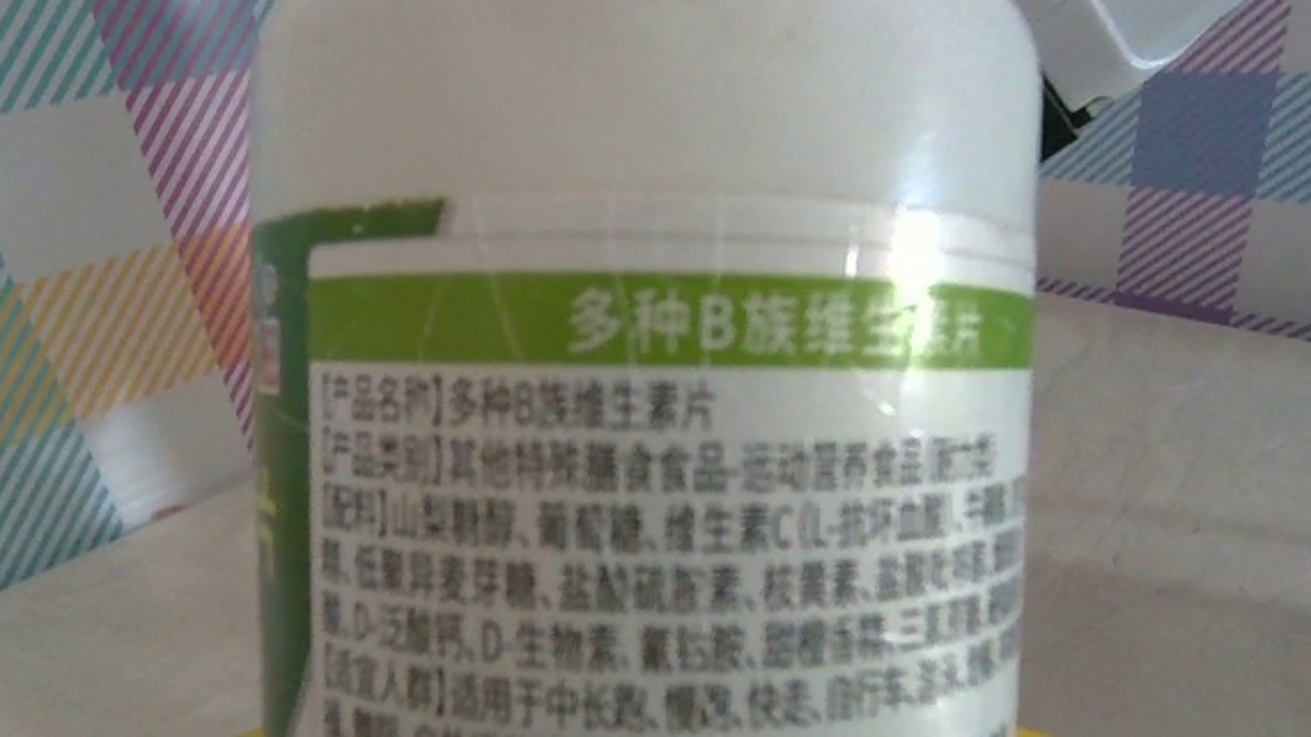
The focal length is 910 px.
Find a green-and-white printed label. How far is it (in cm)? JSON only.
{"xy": [648, 586], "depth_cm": 4.5}
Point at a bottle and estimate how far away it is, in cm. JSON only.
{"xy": [648, 143], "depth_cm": 4.5}
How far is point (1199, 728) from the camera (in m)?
0.341
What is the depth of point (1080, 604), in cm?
40.9
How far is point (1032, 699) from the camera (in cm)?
36.5
